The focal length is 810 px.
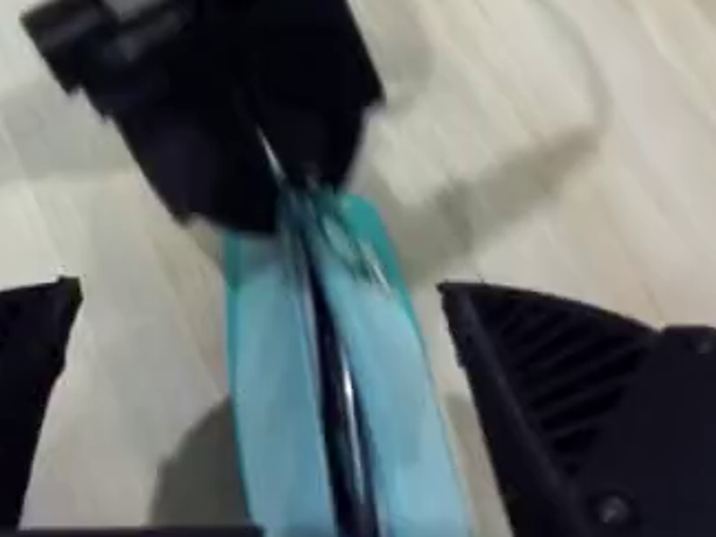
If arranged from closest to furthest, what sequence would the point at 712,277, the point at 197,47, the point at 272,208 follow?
the point at 197,47, the point at 272,208, the point at 712,277

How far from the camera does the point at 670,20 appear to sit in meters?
0.43

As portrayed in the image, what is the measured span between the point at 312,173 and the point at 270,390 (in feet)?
0.32

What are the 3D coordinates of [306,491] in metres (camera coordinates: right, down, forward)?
(-0.021, 0.086, 0.315)

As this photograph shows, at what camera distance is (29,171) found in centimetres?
40.5

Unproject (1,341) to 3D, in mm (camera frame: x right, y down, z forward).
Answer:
(-68, 14, 147)

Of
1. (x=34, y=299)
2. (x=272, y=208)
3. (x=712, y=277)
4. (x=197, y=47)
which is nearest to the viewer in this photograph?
(x=34, y=299)

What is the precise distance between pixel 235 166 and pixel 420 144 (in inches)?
6.36

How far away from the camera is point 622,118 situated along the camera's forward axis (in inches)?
16.48

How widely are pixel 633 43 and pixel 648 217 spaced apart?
0.09 meters

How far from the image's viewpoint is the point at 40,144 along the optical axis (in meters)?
0.41

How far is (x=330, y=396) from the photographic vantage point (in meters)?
0.30

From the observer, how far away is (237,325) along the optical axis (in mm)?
361

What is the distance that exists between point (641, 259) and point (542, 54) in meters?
0.12

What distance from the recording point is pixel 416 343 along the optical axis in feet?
1.12

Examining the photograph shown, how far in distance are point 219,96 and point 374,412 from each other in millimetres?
123

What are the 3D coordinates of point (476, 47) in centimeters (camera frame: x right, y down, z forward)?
(6.0, -11.5, 42.7)

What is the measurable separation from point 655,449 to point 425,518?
0.18 m

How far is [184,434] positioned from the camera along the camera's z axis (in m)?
0.38

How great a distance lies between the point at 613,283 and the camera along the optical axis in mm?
399

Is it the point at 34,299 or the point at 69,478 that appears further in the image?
the point at 69,478

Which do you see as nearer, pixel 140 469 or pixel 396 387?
pixel 396 387
